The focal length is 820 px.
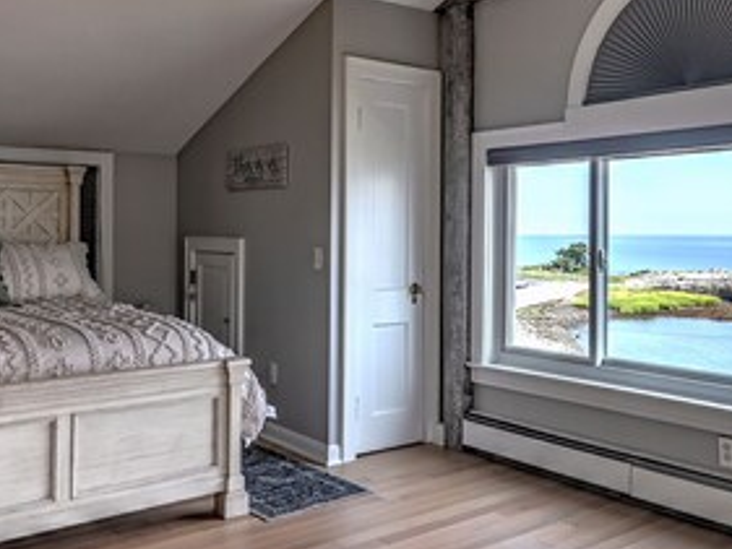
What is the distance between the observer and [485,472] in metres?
4.19

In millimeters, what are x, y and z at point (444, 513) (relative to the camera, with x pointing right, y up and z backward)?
(342, -1029, -3588)

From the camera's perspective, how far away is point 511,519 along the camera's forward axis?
3.52 m

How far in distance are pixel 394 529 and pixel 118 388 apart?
4.09ft

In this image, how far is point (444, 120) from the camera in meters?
4.60

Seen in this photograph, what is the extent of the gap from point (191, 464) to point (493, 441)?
1.65 meters

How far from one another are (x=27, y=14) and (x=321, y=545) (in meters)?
2.81

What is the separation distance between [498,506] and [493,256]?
1356 mm

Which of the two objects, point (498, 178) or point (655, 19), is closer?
point (655, 19)

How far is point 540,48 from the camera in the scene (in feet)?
13.5

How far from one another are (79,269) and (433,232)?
6.97 feet

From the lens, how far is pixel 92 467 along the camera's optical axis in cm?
327

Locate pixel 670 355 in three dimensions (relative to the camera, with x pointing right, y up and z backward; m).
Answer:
(1.38, -0.36, -3.70)

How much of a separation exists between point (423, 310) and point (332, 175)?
38.3 inches

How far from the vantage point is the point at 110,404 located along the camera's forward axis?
3290mm

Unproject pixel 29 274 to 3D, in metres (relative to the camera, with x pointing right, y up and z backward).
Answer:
(-1.90, 0.01, -4.73)

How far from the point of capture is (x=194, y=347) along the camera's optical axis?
354 cm

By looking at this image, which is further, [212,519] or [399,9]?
[399,9]

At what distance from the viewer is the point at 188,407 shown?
3.50 m

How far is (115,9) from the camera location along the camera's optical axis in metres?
4.04

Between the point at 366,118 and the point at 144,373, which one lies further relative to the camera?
the point at 366,118
